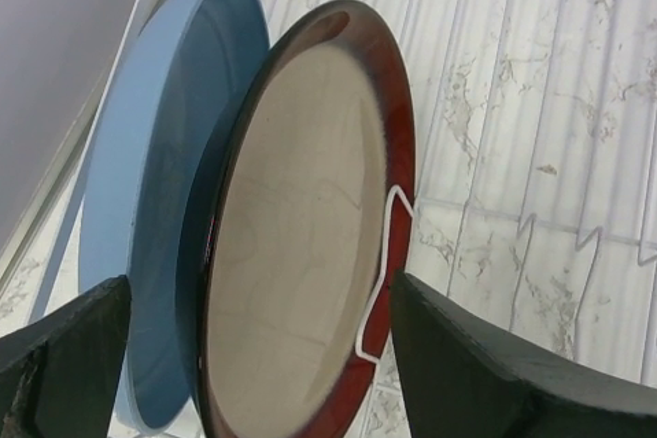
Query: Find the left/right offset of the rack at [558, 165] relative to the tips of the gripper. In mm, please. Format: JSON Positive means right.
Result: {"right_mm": 183}
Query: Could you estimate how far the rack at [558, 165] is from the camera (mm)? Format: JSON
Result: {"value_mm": 329}
